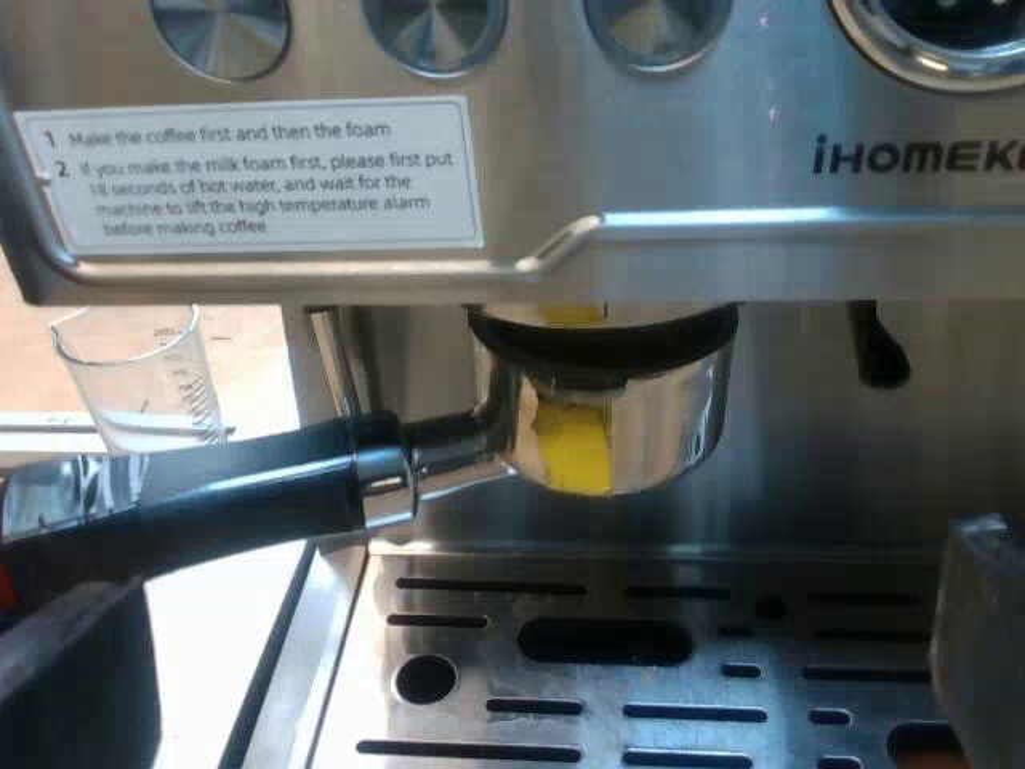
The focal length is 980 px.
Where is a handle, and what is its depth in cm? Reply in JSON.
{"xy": [241, 489], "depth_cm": 20.5}
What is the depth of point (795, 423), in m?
0.313
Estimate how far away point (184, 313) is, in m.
0.392
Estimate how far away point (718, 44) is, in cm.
13.6
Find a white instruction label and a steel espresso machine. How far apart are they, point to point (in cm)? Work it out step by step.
White instruction label: at (257, 173), depth ~ 15.2 cm
Steel espresso machine: at (769, 241), depth ~ 15.2 cm
Difference in the image plane ~ 8.0 cm
Depth difference = 15.2 - 15.2 = 0.0 cm
Straight-line distance = sqrt(difference in the image plane**2 + depth difference**2) = sqrt(8.0**2 + 0.0**2) = 8.0 cm
